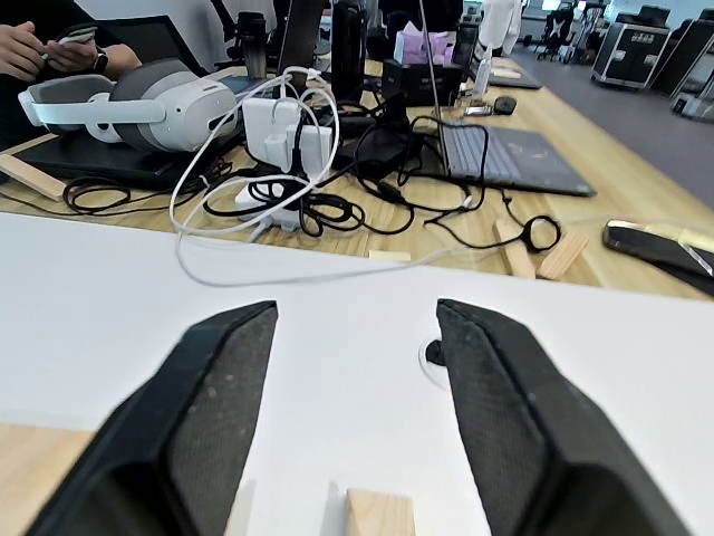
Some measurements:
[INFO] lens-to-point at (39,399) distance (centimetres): 22.7
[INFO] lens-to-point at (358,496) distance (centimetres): 18.1
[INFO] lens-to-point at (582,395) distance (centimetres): 5.9
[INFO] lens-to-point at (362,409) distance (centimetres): 24.1
